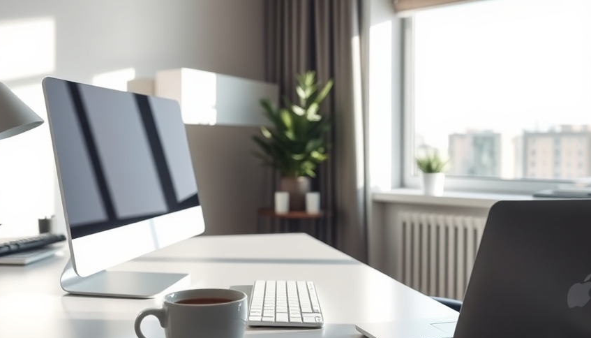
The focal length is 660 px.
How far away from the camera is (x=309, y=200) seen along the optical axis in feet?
11.1

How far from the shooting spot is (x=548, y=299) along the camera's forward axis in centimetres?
77

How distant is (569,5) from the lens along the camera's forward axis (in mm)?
3149

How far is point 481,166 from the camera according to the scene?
350 centimetres

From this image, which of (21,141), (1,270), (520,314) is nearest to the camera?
(520,314)

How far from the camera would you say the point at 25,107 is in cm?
132

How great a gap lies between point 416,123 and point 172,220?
8.14 feet

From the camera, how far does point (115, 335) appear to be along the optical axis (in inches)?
39.0

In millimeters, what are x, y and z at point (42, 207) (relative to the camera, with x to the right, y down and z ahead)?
(-1070, 165, 2814)

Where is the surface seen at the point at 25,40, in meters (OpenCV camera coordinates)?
(-1.10, -0.52, 2.71)

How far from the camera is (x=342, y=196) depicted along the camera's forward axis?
140 inches

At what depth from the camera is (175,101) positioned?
1667 mm

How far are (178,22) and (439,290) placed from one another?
191cm

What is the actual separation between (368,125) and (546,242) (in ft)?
9.20

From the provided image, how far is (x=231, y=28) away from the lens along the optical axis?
3.74 metres

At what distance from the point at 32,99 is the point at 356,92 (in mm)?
1587

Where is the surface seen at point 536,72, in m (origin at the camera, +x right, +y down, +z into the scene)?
(1.19, -0.48, 3.28)

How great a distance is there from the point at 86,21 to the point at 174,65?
55 cm

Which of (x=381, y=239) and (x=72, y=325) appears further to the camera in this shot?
(x=381, y=239)

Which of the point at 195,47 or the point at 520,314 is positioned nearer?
the point at 520,314

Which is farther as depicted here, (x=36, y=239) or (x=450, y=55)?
(x=450, y=55)

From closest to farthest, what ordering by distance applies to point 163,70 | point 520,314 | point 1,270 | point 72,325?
1. point 520,314
2. point 72,325
3. point 1,270
4. point 163,70

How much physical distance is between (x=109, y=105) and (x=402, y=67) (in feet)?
8.79
